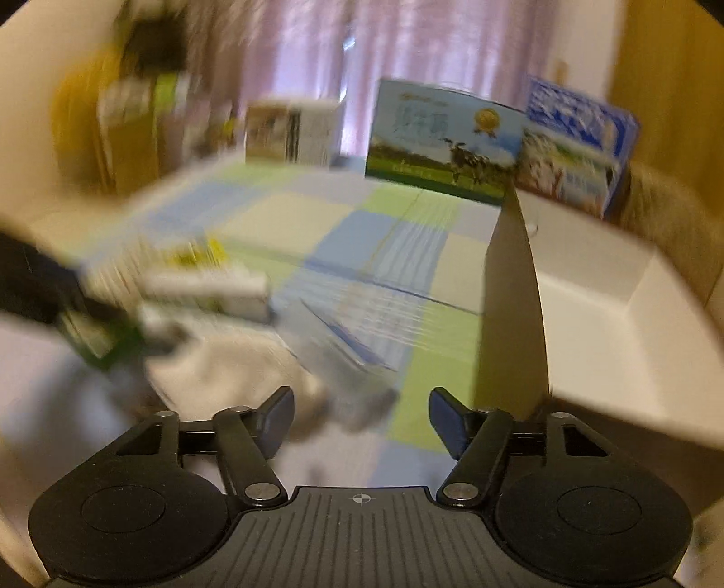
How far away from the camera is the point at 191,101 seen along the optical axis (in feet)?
3.382

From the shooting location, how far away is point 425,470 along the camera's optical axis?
0.201m

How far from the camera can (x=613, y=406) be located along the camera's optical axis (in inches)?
10.13

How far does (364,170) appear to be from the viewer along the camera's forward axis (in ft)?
2.062

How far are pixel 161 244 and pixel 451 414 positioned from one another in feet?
1.284

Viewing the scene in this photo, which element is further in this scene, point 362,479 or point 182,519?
point 362,479

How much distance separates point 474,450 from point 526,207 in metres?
0.383

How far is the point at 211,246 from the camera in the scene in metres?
0.347

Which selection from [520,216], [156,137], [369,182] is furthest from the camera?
[156,137]

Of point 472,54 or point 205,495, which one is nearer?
point 205,495

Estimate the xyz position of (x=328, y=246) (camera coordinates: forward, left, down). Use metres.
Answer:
(0.396, 0.038, -0.079)

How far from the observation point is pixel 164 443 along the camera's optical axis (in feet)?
0.222

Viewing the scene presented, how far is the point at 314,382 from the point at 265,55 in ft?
5.654

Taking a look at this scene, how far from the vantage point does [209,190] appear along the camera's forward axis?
0.486 metres

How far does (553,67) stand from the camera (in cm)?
70.1

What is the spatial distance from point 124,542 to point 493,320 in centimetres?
28.5

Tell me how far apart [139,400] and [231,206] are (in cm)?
33.1

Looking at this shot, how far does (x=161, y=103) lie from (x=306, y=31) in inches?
28.66

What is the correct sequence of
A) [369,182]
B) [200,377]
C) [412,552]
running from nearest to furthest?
[412,552], [200,377], [369,182]

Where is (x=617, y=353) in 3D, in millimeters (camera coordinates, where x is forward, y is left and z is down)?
(318, -306, 48)

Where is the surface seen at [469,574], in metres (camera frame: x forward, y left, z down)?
(0.037, -0.016, 0.038)

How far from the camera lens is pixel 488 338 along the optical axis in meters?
0.275

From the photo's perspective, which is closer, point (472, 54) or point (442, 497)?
point (442, 497)
